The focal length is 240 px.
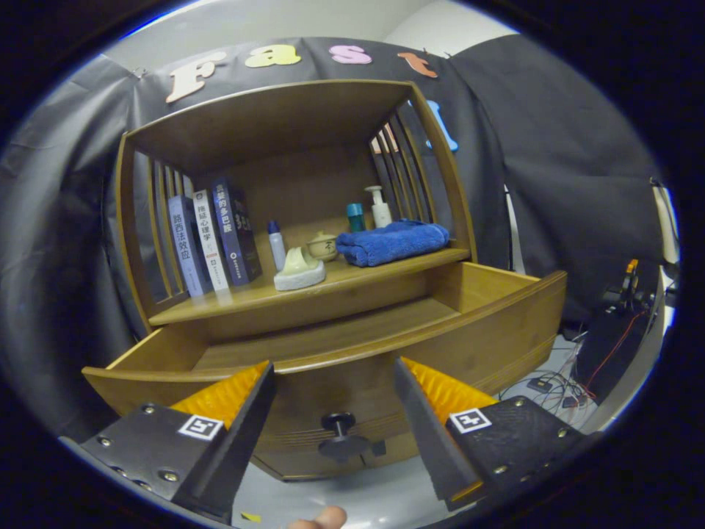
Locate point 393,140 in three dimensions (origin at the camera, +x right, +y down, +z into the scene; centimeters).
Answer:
(11.7, -38.4, 56.6)

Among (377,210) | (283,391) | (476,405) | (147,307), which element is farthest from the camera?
(377,210)

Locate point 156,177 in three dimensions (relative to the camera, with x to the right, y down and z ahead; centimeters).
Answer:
(-44.6, -24.2, 38.1)

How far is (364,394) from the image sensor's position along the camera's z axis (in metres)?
0.15

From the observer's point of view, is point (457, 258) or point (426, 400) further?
point (457, 258)

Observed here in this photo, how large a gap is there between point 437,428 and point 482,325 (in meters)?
0.12

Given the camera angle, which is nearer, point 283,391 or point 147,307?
point 283,391

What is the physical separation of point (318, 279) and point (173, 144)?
0.46 m

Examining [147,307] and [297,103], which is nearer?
[147,307]

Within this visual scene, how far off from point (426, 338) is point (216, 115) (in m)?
0.52

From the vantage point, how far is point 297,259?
339 millimetres

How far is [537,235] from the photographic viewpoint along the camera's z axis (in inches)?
34.61

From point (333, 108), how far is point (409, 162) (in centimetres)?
22.0

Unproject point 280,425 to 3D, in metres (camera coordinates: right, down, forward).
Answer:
(-0.054, 0.144, 0.142)

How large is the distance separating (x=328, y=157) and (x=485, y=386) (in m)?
0.72

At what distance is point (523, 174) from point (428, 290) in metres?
0.93

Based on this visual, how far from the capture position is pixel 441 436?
0.06 m

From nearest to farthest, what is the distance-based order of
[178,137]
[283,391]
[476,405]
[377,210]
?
[476,405], [283,391], [178,137], [377,210]

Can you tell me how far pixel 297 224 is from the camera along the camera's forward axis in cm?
65.5

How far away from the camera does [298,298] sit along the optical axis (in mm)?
316

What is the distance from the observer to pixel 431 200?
452 mm

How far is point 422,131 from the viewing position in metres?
0.78

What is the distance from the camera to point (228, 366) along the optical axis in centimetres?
32.6
